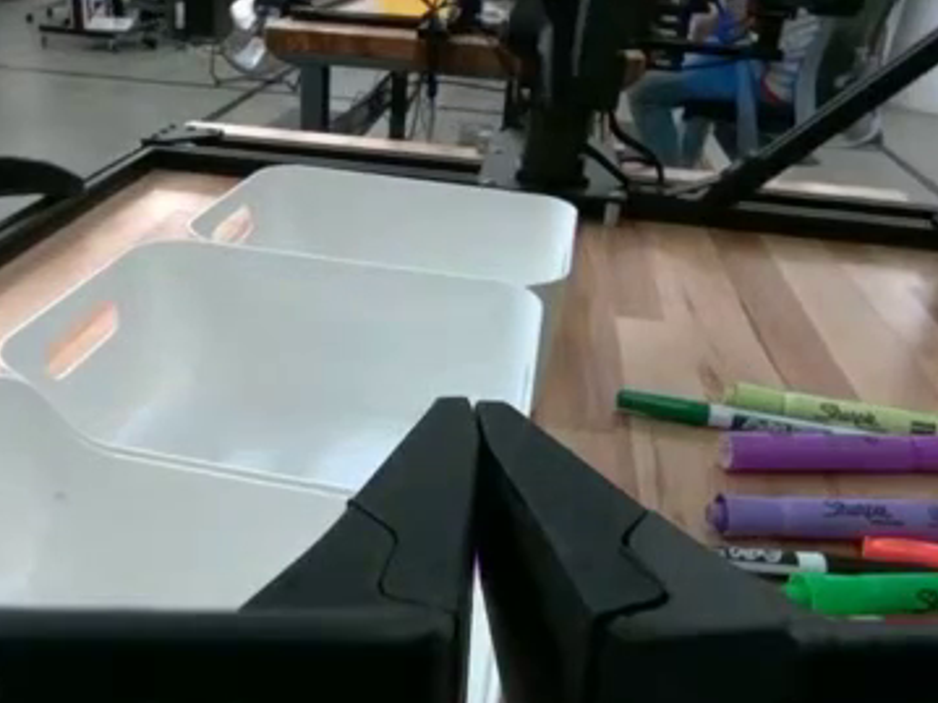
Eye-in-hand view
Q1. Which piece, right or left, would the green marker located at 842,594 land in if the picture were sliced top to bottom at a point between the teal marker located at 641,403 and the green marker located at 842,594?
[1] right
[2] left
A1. 1

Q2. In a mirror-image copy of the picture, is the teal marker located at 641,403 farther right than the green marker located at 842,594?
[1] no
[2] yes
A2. 2

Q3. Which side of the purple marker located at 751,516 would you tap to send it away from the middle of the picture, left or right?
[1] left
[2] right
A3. 1

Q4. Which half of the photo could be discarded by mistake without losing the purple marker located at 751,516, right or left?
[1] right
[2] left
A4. 2

